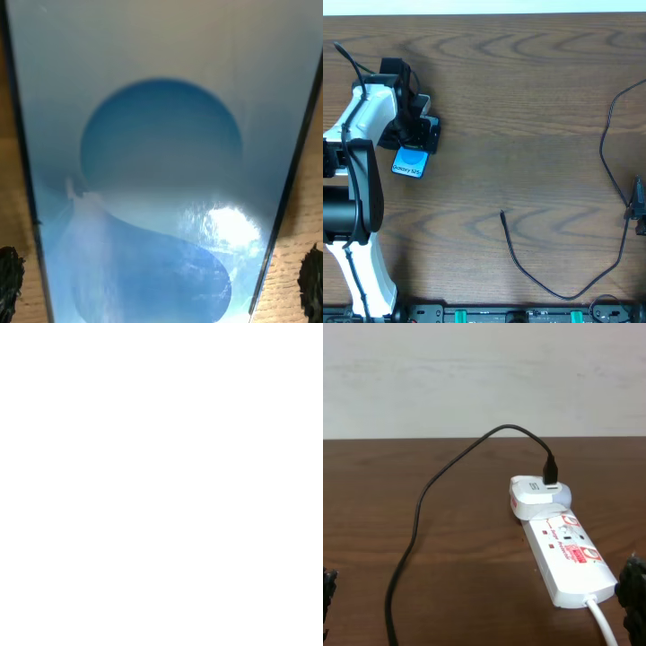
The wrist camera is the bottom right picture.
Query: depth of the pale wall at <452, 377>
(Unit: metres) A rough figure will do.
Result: I'd say 0.56 m.
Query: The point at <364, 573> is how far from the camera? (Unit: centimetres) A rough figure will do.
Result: 30 cm, roughly.
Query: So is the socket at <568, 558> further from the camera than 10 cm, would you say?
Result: yes
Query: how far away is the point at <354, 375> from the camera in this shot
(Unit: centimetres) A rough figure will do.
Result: Looks like 53 cm.
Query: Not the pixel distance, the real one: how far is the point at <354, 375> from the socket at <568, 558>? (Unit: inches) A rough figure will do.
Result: Around 19 in.
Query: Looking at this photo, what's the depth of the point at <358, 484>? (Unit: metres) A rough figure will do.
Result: It's about 0.44 m away.
